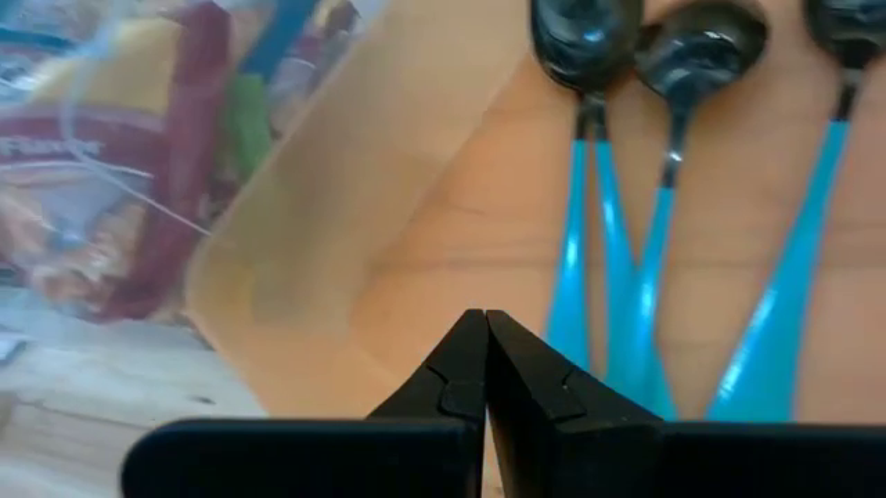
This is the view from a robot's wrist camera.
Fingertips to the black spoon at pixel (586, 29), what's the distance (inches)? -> Distance is 4.9 in.
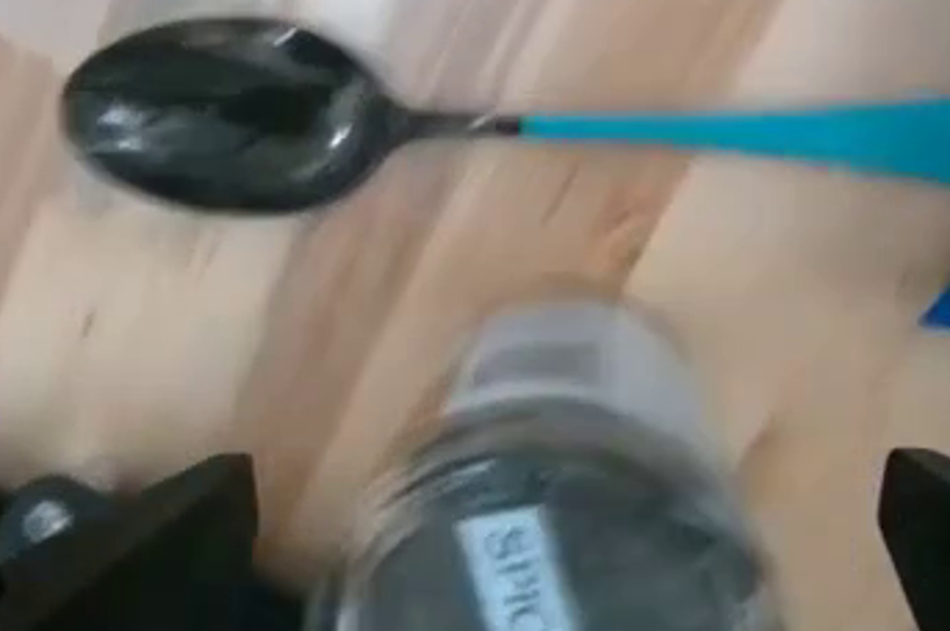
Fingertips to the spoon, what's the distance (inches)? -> Distance is 4.7 in.
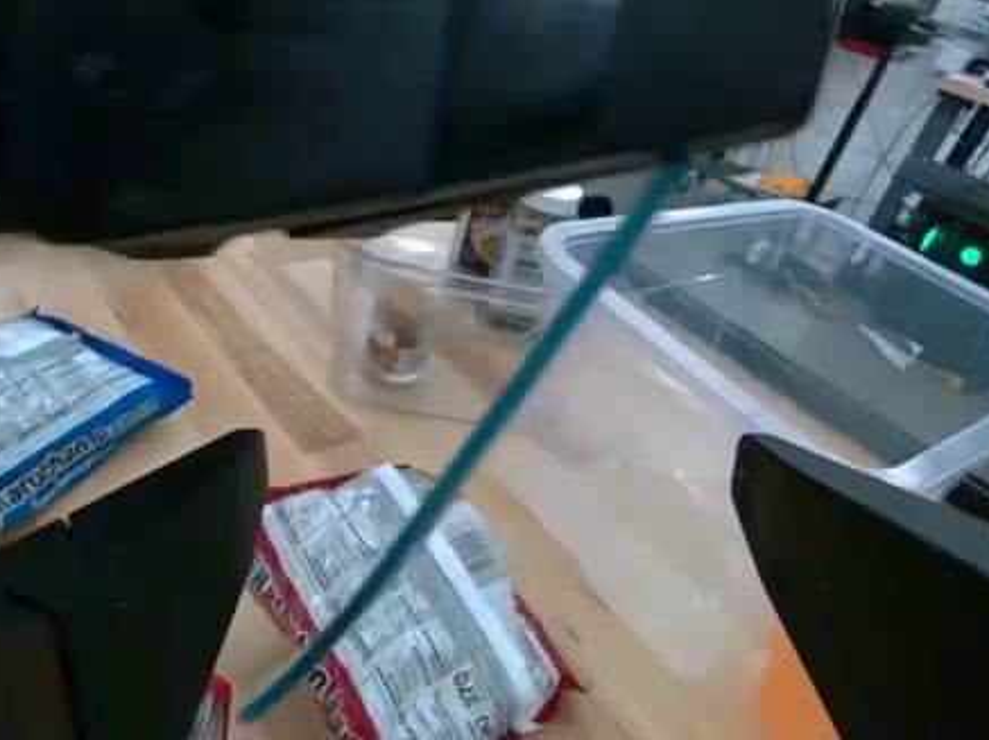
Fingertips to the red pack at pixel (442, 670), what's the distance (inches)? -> Distance is 7.2 in.
